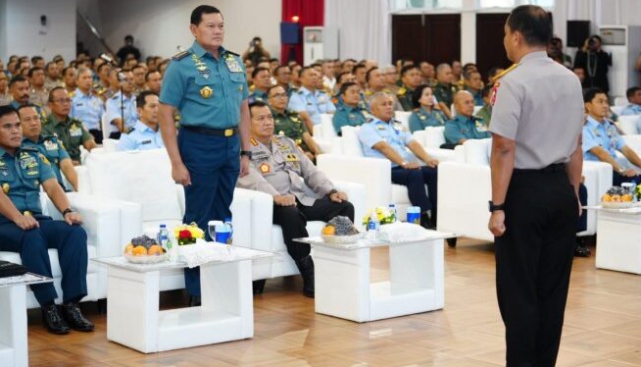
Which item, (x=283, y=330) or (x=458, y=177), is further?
(x=458, y=177)

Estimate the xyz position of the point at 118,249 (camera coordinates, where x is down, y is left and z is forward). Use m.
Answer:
(0.32, 0.99, 5.62)

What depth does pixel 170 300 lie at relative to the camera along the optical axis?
6080mm

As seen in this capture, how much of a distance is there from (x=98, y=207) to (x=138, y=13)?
17.6 metres

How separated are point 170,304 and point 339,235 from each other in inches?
41.4

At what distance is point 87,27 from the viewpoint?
23.6 m

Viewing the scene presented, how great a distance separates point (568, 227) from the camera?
13.0 feet

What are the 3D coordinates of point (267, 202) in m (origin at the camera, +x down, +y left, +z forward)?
(0.10, 0.29, 6.13)

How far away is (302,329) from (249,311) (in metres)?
0.31

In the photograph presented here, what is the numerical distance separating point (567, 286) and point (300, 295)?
2.42 m

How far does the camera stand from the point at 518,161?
3.88 m

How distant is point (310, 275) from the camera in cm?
618

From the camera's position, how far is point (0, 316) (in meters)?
4.70

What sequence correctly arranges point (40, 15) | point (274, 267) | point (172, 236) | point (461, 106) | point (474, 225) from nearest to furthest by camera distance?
point (172, 236) → point (274, 267) → point (474, 225) → point (461, 106) → point (40, 15)

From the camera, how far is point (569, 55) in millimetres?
15706

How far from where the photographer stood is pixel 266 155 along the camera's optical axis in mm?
6584

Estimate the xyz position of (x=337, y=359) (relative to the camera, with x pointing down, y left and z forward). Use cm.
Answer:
(74, -7, 480)

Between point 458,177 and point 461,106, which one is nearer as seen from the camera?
point 458,177

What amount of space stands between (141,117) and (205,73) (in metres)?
2.01

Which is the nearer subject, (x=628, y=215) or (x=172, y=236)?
(x=172, y=236)

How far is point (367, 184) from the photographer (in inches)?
317

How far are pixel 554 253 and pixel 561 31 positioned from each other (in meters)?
12.4

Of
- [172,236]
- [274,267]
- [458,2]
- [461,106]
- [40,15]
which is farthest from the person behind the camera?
[40,15]
